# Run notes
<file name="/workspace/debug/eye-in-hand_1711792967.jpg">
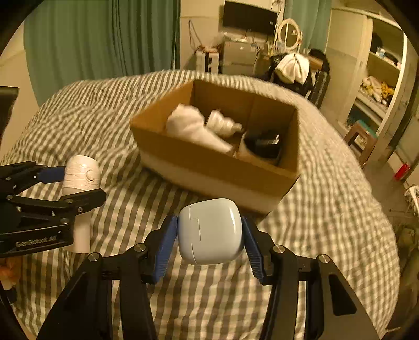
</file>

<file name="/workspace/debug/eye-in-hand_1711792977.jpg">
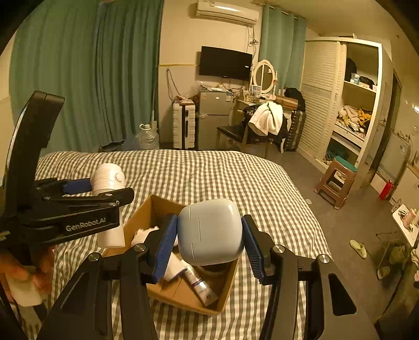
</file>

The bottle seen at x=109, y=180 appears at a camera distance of 16.2 cm.
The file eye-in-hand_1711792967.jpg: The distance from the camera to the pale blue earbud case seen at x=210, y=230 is 10.2 cm.
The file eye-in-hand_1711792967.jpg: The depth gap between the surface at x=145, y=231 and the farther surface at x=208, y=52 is 124.3 cm.
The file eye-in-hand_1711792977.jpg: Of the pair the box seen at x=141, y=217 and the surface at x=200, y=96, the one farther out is the surface at x=200, y=96.
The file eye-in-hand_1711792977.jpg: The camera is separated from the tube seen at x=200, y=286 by 27.5 cm.
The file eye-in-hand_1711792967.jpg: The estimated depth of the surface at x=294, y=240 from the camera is 21.4 cm.
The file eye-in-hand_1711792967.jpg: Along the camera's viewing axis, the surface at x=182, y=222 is 10.9 cm out.
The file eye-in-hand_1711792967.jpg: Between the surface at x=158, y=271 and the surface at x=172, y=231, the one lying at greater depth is the surface at x=172, y=231.
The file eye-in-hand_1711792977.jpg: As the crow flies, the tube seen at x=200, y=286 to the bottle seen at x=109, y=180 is 26.8 cm.
